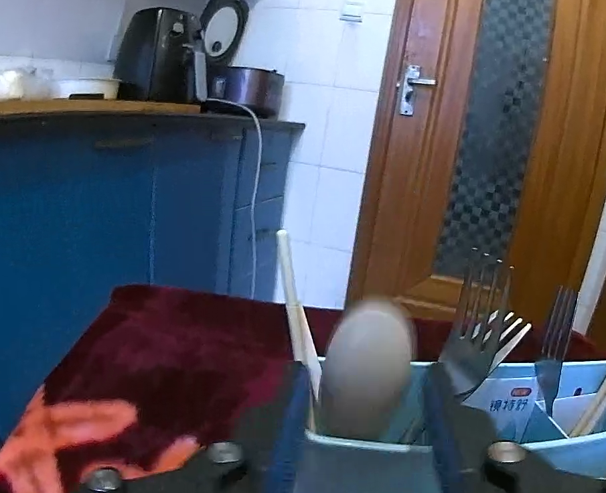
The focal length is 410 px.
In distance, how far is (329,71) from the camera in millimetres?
1408

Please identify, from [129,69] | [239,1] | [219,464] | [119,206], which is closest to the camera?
[219,464]

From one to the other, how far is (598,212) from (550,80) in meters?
0.499

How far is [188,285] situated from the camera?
1.041 m

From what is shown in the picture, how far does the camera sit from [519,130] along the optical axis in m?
1.225

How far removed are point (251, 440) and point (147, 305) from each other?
363mm

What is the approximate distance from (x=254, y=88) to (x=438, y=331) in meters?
1.087

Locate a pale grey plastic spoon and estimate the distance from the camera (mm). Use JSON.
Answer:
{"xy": [367, 367], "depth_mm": 131}

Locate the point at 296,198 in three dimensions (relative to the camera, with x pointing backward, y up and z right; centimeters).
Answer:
(-156.2, 18.0, -2.5)

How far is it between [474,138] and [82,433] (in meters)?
1.366

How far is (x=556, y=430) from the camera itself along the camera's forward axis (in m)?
0.157

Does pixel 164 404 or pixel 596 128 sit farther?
pixel 596 128

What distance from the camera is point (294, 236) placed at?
5.254 feet

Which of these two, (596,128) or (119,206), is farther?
(596,128)

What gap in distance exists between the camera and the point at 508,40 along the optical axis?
1.157m

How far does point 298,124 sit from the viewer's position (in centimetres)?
144.5

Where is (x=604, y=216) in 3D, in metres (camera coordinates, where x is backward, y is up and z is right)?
(-1.174, 0.122, 1.053)

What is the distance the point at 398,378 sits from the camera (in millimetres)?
132
